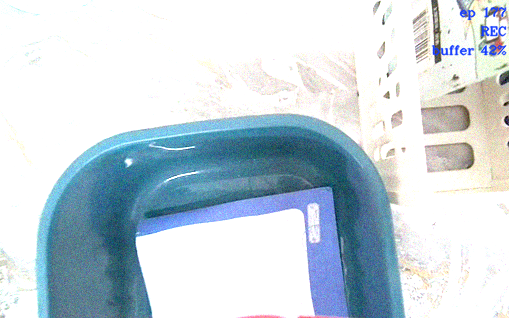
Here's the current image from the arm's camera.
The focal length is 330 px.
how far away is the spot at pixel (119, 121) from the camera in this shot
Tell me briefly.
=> Around 238 millimeters.
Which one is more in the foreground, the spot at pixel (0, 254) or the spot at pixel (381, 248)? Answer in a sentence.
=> The spot at pixel (381, 248) is nearer the lens.
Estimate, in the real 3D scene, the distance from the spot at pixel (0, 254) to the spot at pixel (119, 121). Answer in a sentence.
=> My estimate is 113 millimeters.
